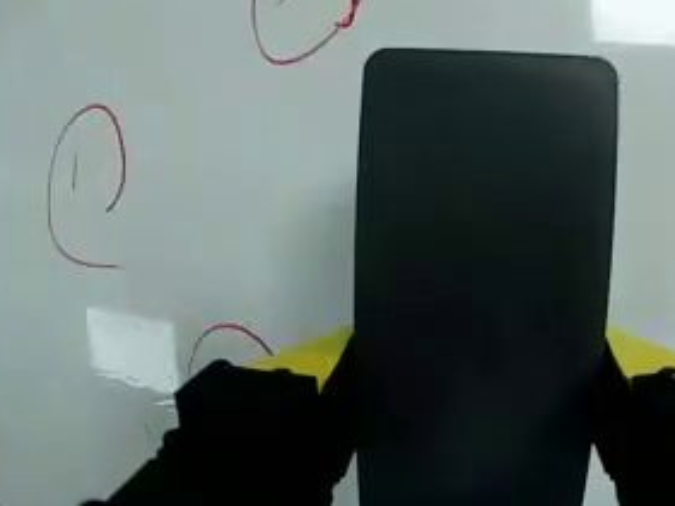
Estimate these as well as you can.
Prompt: Camera distance of the eraser at <483, 292> (mm)?
Response: 93 mm

Prompt: From this vantage point, how far off is the spot at <71, 302> (mm)?
Response: 220 mm

Prompt: Is it the spot at <642, 227> or the spot at <157, 251> that's closer to the camera?
Response: the spot at <642, 227>

